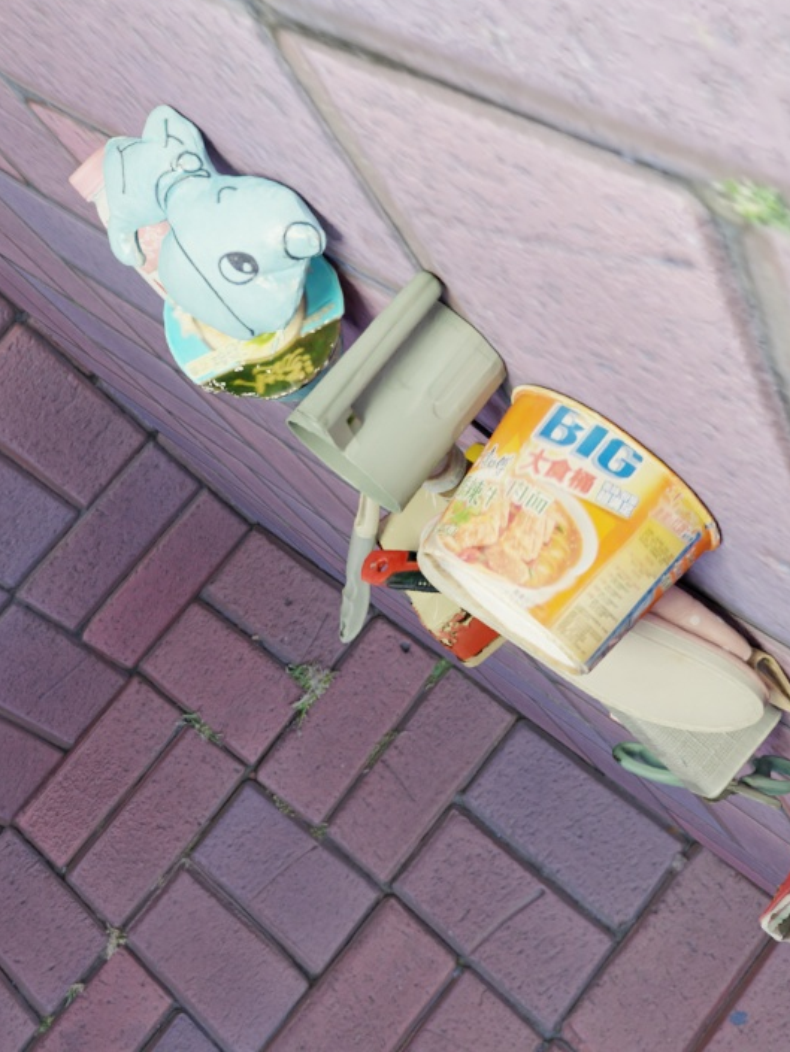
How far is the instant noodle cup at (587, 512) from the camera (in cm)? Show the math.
Opposite edges: (510, 396), (721, 540)
True span ≈ 14.8 cm
Apparent span = √((721 - 510)² + (540 - 396)²) = 255 px
Focal length ≈ 1370 px
Depth = focal length · true span / apparent span = 1370 · 14.8 / 255 = 79.5 cm
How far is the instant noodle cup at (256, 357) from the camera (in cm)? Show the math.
Opposite edges: (164, 328), (340, 328)
True span ≈ 11.5 cm
Apparent span = 340 - 164 = 176 px
Depth = focal length · true span / apparent span = 1370 · 11.5 / 176 = 89.5 cm
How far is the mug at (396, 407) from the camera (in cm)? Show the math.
Opposite edges: (468, 323), (335, 473)
True span ≈ 11.2 cm
Apparent span = √((468 - 335)² + (473 - 323)²) = 200 px
Depth = focal length · true span / apparent span = 1370 · 11.2 / 200 = 76.7 cm
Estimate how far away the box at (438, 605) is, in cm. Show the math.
Opposite edges: (395, 513), (495, 650)
True span ≈ 14.8 cm
Apparent span = √((495 - 395)² + (650 - 513)²) = 170 px
Depth = focal length · true span / apparent span = 1370 · 14.8 / 170 = 119.3 cm
